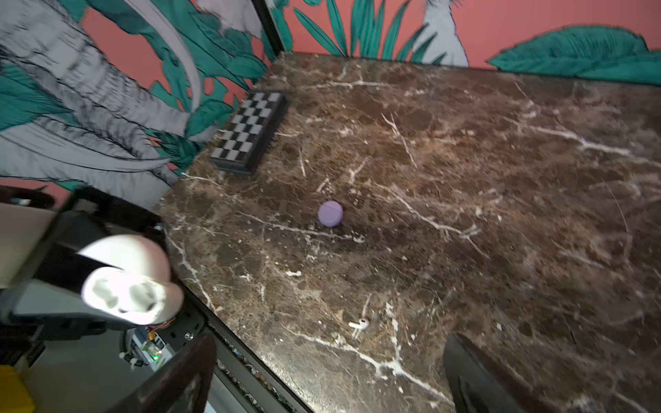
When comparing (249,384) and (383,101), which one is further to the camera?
(383,101)

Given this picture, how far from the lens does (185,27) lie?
597mm

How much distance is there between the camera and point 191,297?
1.569ft

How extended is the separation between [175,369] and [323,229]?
0.39 meters

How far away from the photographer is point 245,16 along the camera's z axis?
28.10 inches

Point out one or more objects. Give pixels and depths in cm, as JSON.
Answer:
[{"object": "loose white earbud", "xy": [358, 325], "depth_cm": 36.5}]

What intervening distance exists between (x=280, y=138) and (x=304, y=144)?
0.08 metres

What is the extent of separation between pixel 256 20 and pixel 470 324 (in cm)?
93.9

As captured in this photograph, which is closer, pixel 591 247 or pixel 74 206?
pixel 74 206

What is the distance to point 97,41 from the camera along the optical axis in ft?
1.58

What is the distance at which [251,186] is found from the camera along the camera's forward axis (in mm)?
567

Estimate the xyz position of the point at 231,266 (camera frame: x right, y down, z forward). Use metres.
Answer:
(-0.200, 0.105, 0.482)

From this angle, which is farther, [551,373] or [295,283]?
[295,283]

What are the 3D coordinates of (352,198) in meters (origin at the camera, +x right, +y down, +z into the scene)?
(0.051, -0.027, 0.473)

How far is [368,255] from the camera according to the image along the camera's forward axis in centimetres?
41.3

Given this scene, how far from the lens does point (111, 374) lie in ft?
1.47

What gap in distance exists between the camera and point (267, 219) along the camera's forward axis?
1.673 feet

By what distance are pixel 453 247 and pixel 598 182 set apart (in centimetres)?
24.1
